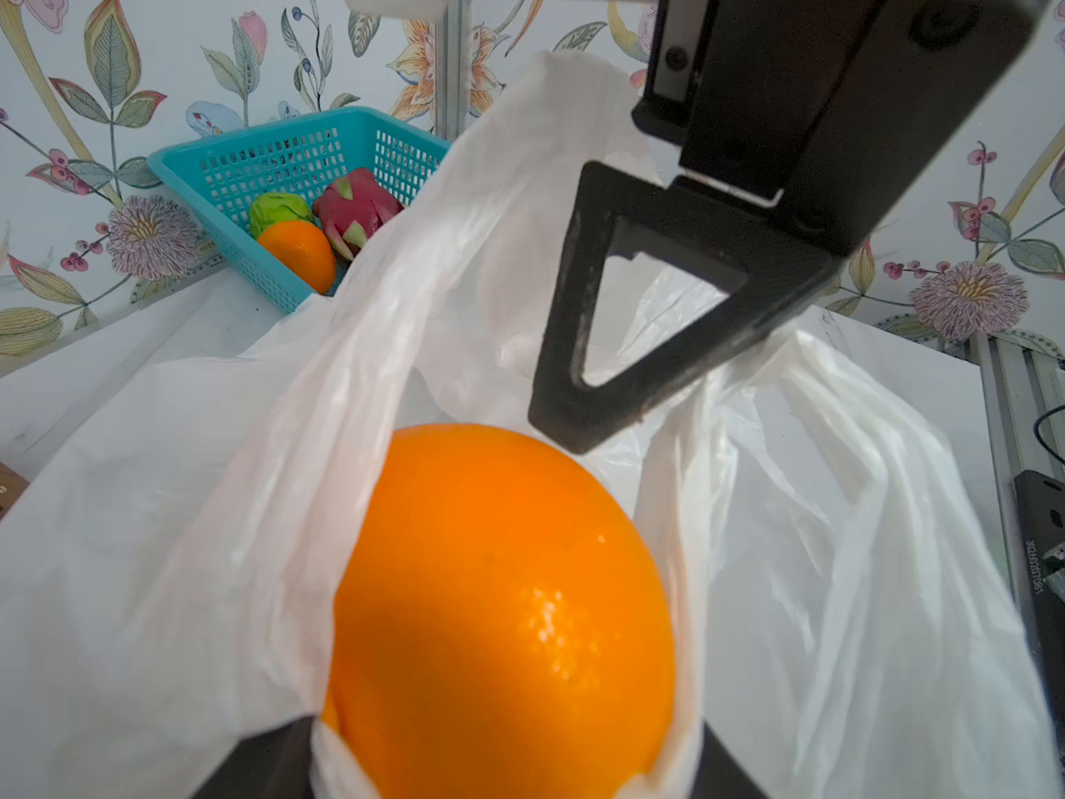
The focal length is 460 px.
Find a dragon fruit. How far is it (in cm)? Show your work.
Location: (354, 208)
Edge pixels: (327, 235), (378, 184)
Span in the image = sqrt((378 - 327)^2 + (235 - 184)^2) = 72 px
True span ≈ 7.3 cm
Depth = focal length * true span / span in the image = 460 * 7.3 / 72 = 46.6 cm
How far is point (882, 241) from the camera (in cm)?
52.3
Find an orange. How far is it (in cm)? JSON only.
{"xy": [505, 671], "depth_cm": 6.1}
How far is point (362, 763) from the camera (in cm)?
6.4
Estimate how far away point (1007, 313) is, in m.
0.491
